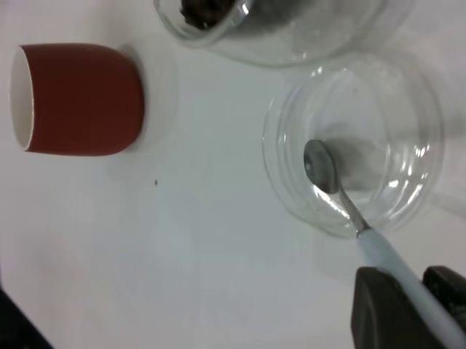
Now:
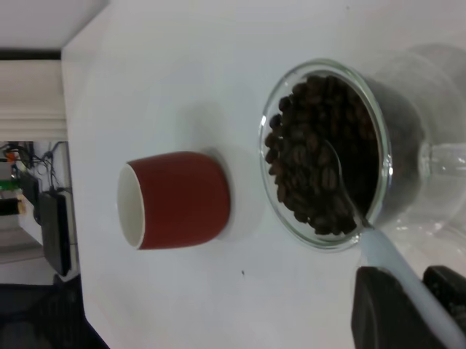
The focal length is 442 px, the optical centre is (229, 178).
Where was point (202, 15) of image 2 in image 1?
out of view
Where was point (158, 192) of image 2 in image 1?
[53, 77]
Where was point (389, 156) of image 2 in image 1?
out of view
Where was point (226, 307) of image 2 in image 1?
[140, 228]
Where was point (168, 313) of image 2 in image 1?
[83, 255]
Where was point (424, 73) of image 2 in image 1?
out of view
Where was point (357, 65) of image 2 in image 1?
out of view
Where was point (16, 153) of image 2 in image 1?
out of view
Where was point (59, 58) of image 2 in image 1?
out of view
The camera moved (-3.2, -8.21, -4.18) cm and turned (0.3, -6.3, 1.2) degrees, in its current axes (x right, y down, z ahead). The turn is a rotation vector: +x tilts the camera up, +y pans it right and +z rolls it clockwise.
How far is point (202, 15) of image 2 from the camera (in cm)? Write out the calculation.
Match in image 1: out of view, so can't triangulate
Estimated depth: about 42.9 cm
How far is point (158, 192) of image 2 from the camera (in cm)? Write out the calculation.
Match in image 1: (53, 77)
Lens distortion: small
Without the rotation = (53, 77) rotated by (-0.3, 6.3, -1.2) degrees = (105, 86)
Disparity in y = 86 - 192 = -106 px
Pixels from centre = 86 - 178 = -92 px
Depth = (focal length * move down - pixels from centre * move ahead) / disparity = (442 * (-8.21) - (-92) * (-4.18)) / (-106) = (-3628.82 - 384.56) / (-106) = -4013.38 / (-106) = 37.9 cm
